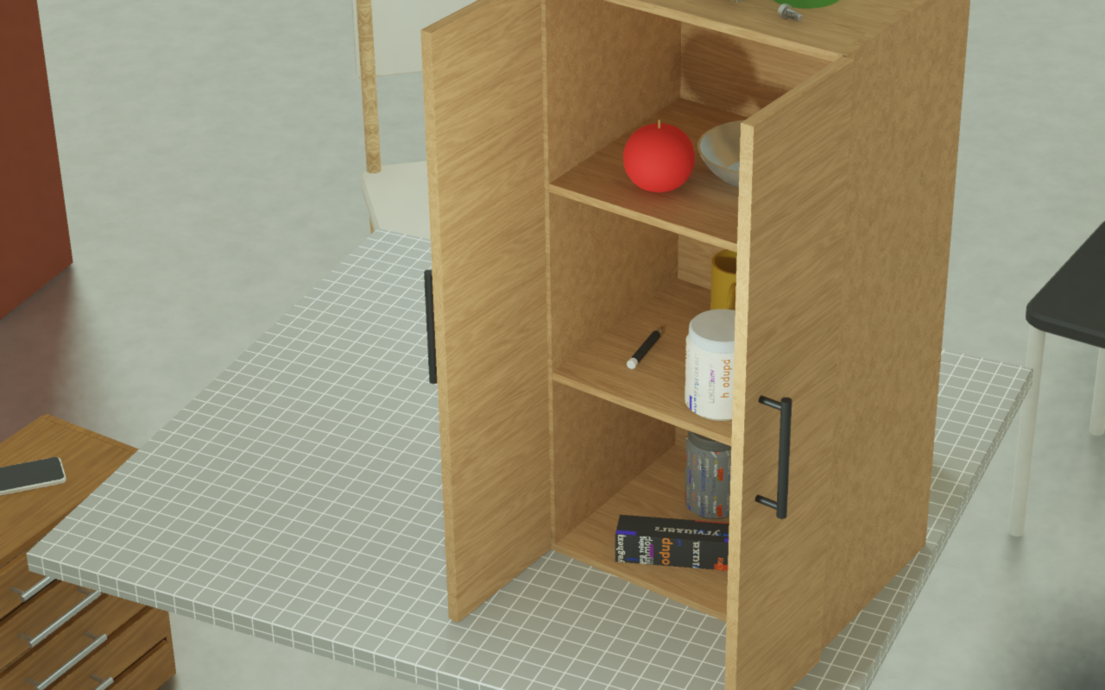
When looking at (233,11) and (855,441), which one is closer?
(855,441)

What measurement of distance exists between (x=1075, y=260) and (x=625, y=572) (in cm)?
161.5

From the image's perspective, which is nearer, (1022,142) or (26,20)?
(26,20)

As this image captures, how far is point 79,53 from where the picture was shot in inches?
239.31

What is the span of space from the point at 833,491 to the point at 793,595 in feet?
0.404

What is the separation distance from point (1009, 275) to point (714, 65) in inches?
95.16

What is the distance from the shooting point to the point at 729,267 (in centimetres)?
283.8

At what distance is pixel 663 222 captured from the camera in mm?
2547

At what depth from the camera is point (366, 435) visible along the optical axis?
3.105 metres

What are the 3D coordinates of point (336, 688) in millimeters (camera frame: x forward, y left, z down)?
(3908, 355, 564)

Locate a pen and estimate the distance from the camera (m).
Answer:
(644, 348), 2.773 m

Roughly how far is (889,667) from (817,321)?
5.379 ft

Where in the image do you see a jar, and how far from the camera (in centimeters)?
[710, 364], 261.6 centimeters

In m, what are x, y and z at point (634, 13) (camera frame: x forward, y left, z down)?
(2.662, -0.091, -0.371)

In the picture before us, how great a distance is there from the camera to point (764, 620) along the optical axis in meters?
2.536

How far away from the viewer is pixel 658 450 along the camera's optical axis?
9.928 feet

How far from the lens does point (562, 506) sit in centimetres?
286.4

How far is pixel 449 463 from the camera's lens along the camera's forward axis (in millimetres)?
2647

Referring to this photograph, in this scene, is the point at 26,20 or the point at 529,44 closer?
the point at 529,44
